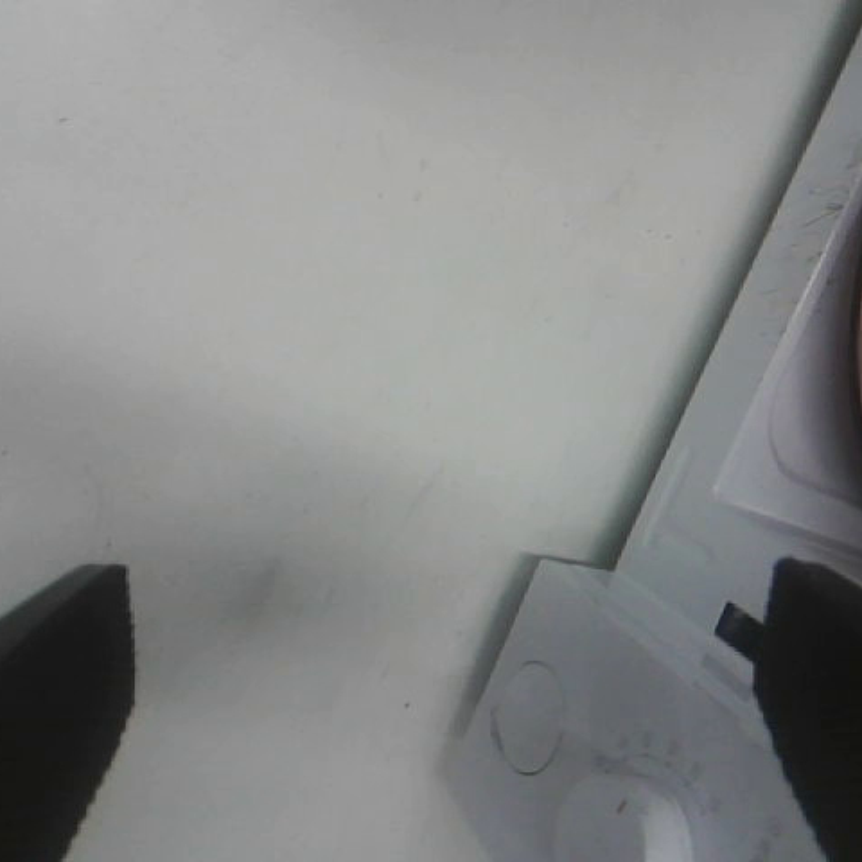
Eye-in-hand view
Prompt: Should the hand be moved left or right to match up with the round white control dial located at column 620, row 819?
Response: right

Prompt: how far in front of the tool tip is the round white control dial located at column 620, row 819, along the approach
In inches, please.
Response: 3.5

